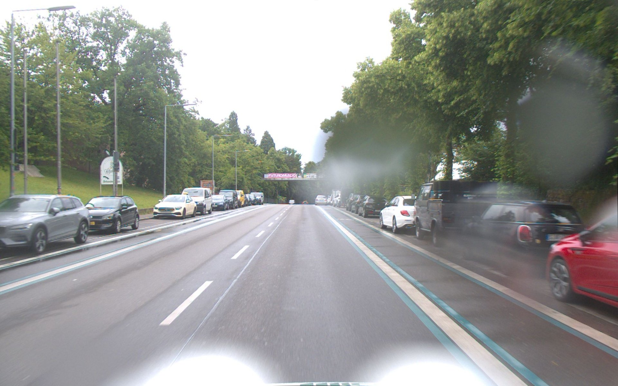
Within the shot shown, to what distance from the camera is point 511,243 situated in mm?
10172

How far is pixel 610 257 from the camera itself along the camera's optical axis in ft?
21.8

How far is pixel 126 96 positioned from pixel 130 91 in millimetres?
3806

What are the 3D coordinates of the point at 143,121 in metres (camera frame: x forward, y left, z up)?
(55.19, 18.17, 6.89)

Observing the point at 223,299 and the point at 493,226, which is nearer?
the point at 223,299

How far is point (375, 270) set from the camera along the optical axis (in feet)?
33.6

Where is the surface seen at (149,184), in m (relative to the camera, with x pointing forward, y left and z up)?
(67.70, 21.48, 0.71)

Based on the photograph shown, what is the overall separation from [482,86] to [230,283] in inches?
577

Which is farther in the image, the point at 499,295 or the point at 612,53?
the point at 612,53

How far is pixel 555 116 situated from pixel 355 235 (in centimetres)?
1268

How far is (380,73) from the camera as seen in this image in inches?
1001

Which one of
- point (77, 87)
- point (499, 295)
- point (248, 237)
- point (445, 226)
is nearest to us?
point (499, 295)

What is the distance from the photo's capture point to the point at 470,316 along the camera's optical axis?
655 cm

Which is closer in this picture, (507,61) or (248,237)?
(507,61)

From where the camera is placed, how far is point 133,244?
15833 mm

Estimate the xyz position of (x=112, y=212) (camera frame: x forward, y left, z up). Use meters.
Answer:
(20.35, 7.90, -0.85)

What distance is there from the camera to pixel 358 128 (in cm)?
5133

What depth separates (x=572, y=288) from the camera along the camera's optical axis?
7521 millimetres

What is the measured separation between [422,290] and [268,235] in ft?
33.3

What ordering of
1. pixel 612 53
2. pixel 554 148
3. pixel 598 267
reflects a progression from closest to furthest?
pixel 598 267, pixel 612 53, pixel 554 148

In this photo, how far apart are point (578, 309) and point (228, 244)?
32.7 feet

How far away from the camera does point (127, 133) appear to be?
52.6 meters

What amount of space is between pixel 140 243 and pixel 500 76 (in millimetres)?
14085
